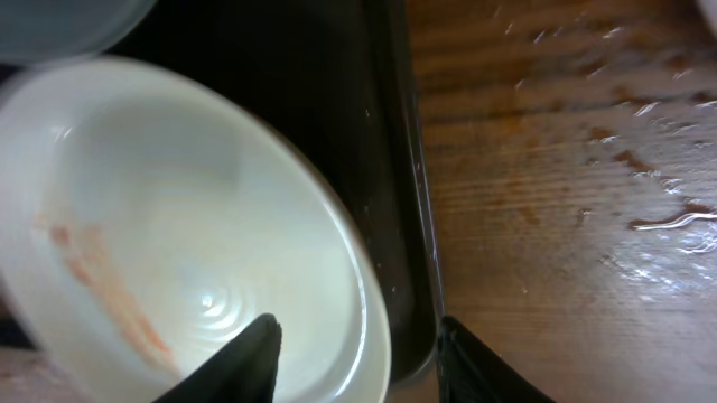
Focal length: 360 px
In the depth comparison of point (x=550, y=24) and point (x=226, y=31), the closer one is point (x=550, y=24).
From point (x=550, y=24) to point (x=226, y=31) it is 9 cm.
The distance from the camera to point (x=546, y=320) comes out to 13 cm.
